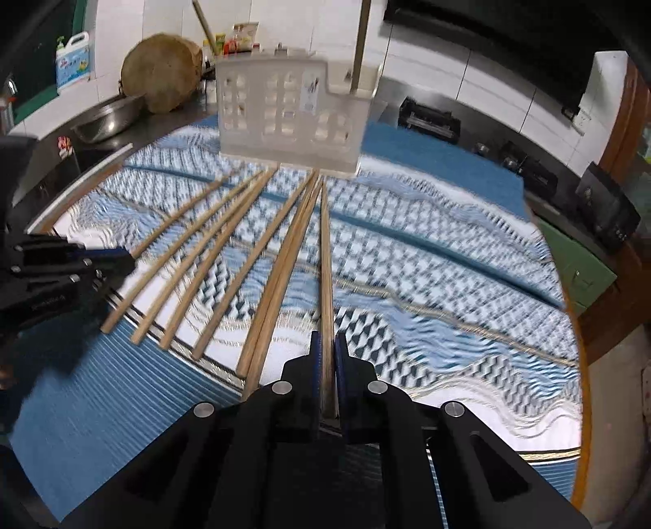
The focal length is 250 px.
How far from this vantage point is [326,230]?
217 mm

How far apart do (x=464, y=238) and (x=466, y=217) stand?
0.168 ft

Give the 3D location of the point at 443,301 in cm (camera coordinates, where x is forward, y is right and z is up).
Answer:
(18.7, 9.6, -2.0)

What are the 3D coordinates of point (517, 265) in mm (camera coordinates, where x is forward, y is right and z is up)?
(227, 223, 14)

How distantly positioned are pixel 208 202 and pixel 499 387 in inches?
12.35

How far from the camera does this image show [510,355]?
0.159 metres

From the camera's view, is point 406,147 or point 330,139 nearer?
point 330,139

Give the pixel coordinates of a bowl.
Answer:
(108, 118)

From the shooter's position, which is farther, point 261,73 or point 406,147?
point 406,147

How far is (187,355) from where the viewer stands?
138mm

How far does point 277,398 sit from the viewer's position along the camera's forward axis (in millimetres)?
71

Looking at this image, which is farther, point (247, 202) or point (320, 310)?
point (247, 202)

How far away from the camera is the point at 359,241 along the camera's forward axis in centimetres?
21.9

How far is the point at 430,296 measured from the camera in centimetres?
18.9

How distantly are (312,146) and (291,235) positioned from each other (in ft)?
0.418

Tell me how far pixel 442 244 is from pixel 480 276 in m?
0.051

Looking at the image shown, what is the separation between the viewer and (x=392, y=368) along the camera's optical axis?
0.149 metres

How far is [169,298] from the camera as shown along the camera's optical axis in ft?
0.526
